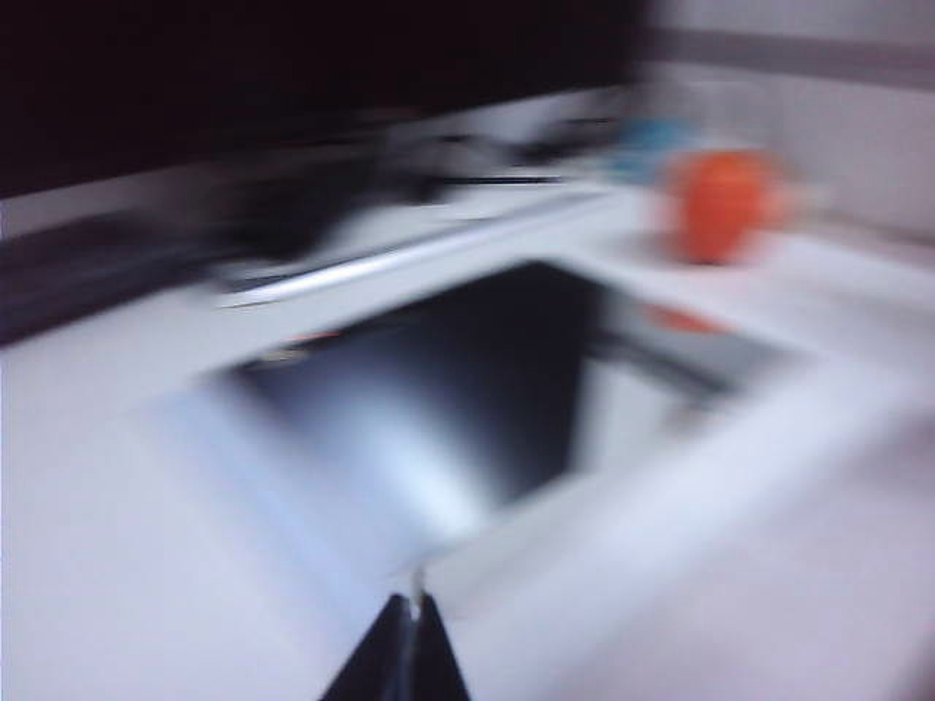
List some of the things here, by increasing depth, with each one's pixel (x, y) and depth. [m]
- black monitor: [97, 89], 0.350 m
- black plastic object: [51, 278], 0.384 m
- orange cup: [720, 196], 0.402 m
- blue object: [646, 143], 0.637 m

